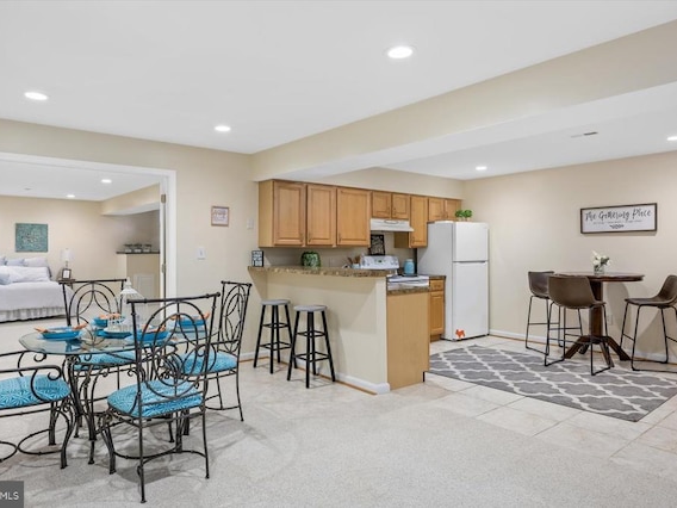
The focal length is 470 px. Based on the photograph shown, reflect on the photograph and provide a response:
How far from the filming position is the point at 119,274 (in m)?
10.8

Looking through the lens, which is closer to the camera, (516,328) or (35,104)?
(35,104)

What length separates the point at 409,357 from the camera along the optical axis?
14.3ft

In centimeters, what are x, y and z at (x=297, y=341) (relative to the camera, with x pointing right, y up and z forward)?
(-44, -93, 500)

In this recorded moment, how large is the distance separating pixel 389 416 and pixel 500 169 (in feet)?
13.6

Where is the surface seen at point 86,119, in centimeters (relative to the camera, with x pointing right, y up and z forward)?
(-212, 113, 390)

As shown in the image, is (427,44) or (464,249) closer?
(427,44)

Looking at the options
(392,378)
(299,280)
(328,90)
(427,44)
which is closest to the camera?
(427,44)

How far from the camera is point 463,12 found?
7.43ft

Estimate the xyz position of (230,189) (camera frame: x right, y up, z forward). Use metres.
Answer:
(-1.21, 0.73, 5.25)

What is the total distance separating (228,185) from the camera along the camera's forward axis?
17.2 feet

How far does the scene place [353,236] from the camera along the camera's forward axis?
5963 mm

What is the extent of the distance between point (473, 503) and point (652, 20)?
8.26 feet

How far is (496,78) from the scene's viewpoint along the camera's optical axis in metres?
3.08

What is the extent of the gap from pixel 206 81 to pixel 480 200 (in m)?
5.09

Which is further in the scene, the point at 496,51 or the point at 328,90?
the point at 328,90

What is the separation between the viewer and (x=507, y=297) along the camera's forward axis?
6.78 metres

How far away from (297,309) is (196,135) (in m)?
1.93

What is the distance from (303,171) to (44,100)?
91.0 inches

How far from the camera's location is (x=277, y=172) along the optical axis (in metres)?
5.05

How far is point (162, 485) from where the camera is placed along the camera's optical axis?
96.6 inches

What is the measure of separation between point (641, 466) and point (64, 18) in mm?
3893

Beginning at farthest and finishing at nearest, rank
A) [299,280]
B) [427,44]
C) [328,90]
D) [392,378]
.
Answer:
[299,280] → [392,378] → [328,90] → [427,44]
